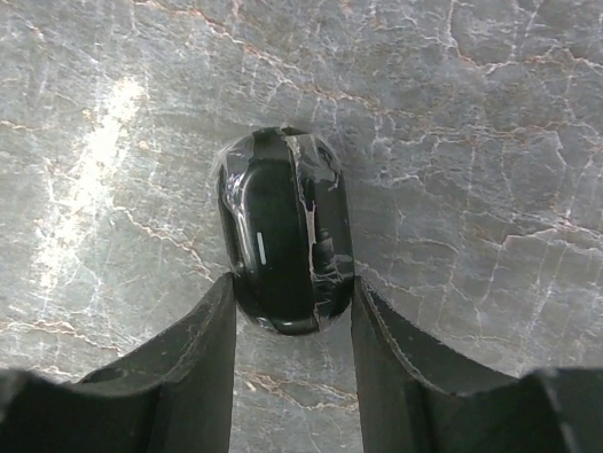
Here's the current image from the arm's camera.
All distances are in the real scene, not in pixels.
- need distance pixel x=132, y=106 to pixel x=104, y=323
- 8 cm
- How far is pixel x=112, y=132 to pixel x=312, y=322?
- 9 cm
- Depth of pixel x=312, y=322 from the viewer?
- 13 cm
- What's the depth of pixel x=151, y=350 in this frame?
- 9 cm
